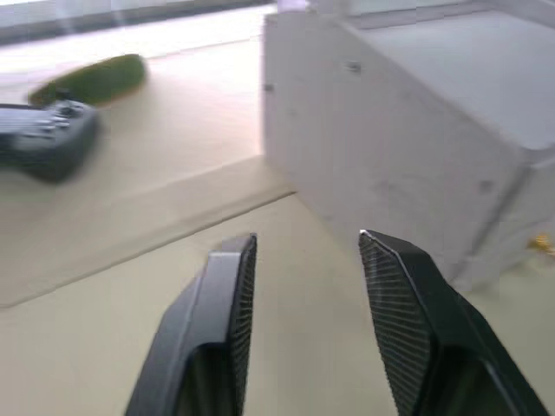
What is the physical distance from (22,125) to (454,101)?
318 mm

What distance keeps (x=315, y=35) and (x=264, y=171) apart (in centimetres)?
13.6

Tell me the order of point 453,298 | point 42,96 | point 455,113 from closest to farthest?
point 453,298, point 455,113, point 42,96

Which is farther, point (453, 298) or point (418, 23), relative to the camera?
point (418, 23)

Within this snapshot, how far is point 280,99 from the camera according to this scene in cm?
24.2

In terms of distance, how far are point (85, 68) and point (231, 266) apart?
1.249ft

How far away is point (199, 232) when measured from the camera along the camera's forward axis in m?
0.250

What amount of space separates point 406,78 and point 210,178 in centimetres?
19.2

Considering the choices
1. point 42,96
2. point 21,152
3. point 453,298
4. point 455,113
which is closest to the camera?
point 453,298

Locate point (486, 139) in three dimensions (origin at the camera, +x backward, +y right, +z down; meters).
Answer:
(-0.118, 0.072, -0.023)

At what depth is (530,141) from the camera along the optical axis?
107mm

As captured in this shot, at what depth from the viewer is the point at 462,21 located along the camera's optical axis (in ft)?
0.639

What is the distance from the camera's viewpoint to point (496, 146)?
11.6 centimetres

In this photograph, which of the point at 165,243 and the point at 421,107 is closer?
the point at 421,107

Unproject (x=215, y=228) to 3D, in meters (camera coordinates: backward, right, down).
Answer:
(-0.252, -0.047, 0.016)

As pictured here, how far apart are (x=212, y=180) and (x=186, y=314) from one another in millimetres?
236

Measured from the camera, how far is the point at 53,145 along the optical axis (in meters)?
0.274

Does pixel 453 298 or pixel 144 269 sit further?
pixel 144 269

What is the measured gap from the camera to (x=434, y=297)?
0.064 meters

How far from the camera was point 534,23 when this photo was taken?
19.5 cm

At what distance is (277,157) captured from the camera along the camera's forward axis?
285mm

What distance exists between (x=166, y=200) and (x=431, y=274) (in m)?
0.239

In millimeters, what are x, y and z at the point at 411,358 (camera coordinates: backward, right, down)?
(-64, 25, 29)
